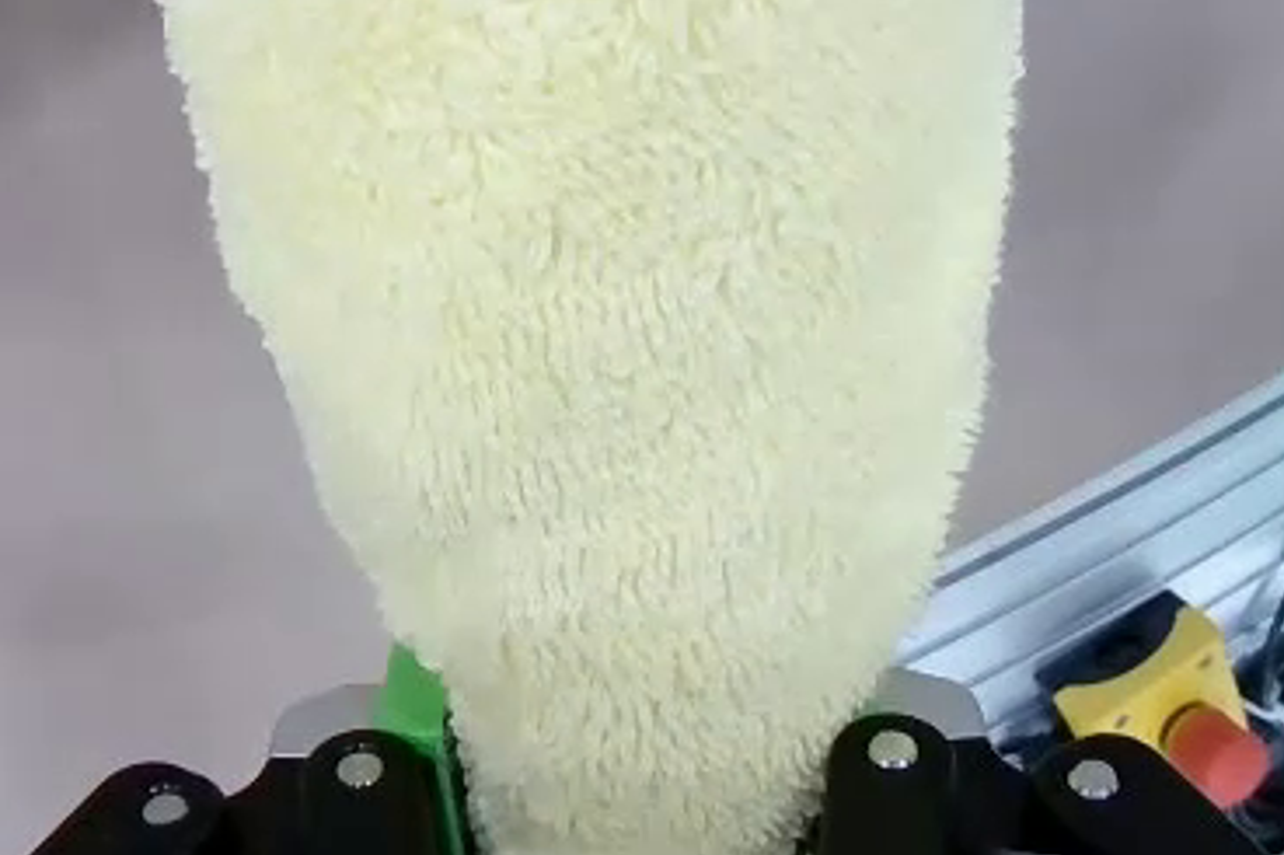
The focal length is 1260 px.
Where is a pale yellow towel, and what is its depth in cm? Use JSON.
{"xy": [594, 277], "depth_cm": 8.8}
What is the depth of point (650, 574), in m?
0.098
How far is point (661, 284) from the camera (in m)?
0.089
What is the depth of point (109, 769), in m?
0.323
